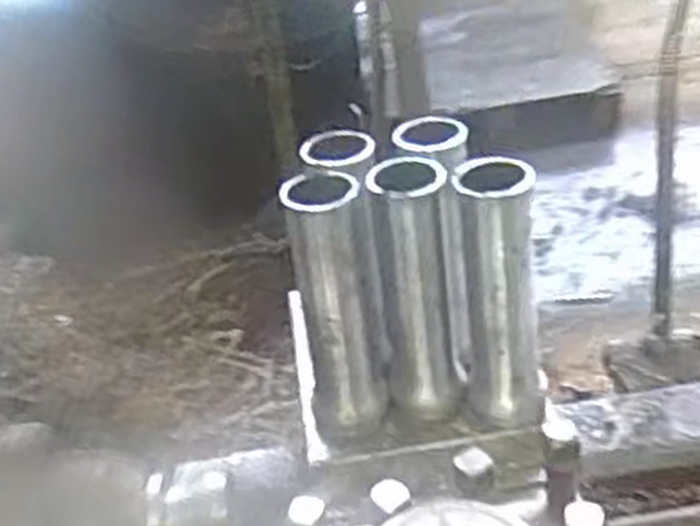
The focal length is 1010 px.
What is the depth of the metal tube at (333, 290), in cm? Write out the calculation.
Edge pixels: (316, 172), (360, 436)
Physical size ~ 18.9 cm
Size in pixels = sqrt((360 - 316)**2 + (436 - 172)**2) = 268 px
Depth = focal length * physical size / size in pixels = 1010 * 18.9 / 268 = 71.2 cm
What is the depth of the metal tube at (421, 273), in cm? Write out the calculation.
Edge pixels: (404, 156), (426, 421)
Physical size ~ 19.0 cm
Size in pixels = sqrt((426 - 404)**2 + (421 - 156)**2) = 266 px
Depth = focal length * physical size / size in pixels = 1010 * 19.0 / 266 = 72.1 cm
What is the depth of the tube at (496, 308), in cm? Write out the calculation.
Edge pixels: (493, 157), (501, 428)
Physical size ~ 18.9 cm
Size in pixels = sqrt((501 - 493)**2 + (428 - 157)**2) = 271 px
Depth = focal length * physical size / size in pixels = 1010 * 18.9 / 271 = 70.4 cm
